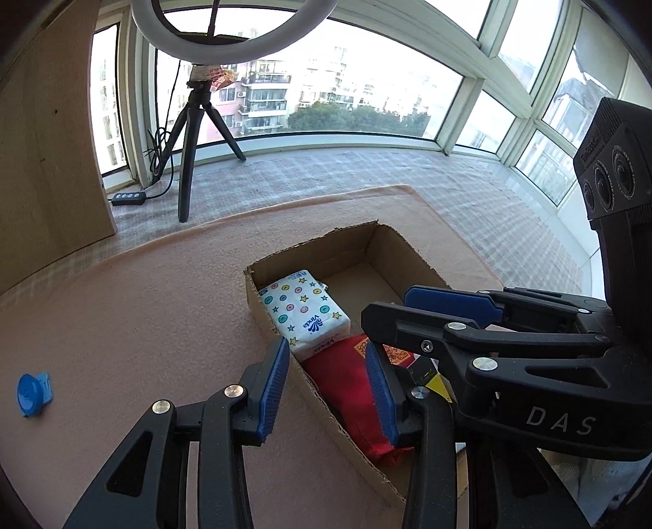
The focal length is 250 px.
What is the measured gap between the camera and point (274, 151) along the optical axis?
0.463 metres

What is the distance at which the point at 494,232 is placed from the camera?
486 millimetres

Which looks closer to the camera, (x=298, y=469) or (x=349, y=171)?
(x=298, y=469)

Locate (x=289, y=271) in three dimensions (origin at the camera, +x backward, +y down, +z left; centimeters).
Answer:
(-24.3, -0.6, 3.7)

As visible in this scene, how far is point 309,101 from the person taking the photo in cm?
45.4

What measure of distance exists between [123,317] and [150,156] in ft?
0.887

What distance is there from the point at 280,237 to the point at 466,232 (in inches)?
14.31

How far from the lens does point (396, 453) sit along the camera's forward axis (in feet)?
0.511

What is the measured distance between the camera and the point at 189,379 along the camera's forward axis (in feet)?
0.622

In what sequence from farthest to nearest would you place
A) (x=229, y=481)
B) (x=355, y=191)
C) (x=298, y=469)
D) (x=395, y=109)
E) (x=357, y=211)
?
(x=395, y=109) → (x=355, y=191) → (x=357, y=211) → (x=298, y=469) → (x=229, y=481)

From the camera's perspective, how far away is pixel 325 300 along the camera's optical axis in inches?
8.35

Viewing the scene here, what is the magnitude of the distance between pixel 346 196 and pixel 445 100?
60.7cm

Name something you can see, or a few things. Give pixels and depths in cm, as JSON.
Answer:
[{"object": "star-and-dot patterned tissue pack", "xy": [306, 309], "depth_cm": 20.5}, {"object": "open cardboard box", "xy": [309, 243], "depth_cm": 23.5}]

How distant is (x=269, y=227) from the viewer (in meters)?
0.323

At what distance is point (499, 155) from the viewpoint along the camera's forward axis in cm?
106.1

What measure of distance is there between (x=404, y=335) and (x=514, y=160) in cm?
159.6

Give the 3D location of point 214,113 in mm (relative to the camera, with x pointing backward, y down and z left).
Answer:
(-283, -242, 166)

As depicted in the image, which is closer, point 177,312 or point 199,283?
point 177,312
